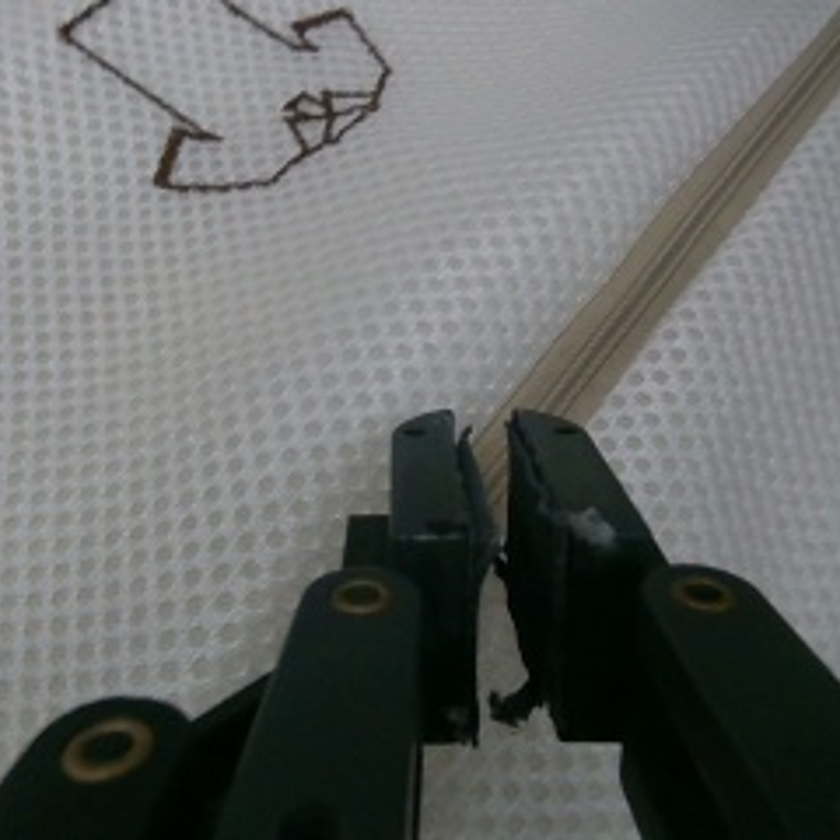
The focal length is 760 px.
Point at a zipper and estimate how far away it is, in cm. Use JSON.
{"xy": [589, 355], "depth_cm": 12.7}
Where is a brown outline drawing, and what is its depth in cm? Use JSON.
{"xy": [313, 106], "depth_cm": 16.5}
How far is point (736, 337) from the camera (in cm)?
14.3
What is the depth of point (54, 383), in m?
0.137
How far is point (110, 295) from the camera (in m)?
0.144
